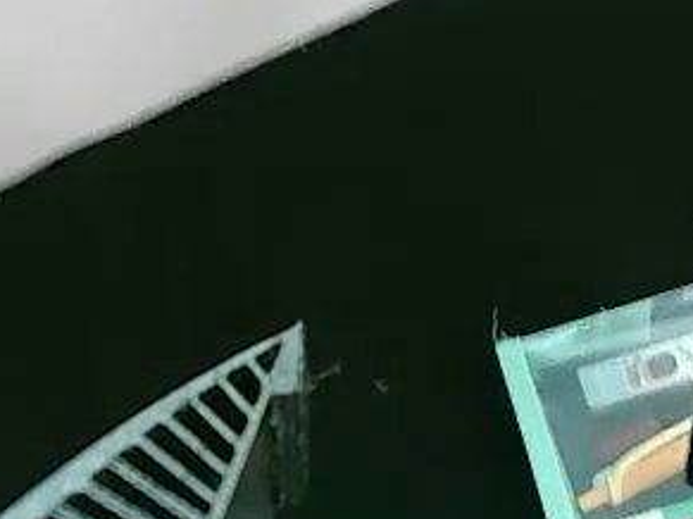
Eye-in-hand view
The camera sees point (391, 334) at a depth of 19.0 in.
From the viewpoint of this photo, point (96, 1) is 21.2 in away.
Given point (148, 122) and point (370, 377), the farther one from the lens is point (148, 122).
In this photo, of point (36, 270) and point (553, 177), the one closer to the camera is point (553, 177).
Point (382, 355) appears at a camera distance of 18.9 in.
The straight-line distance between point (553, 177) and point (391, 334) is 4.1 in.
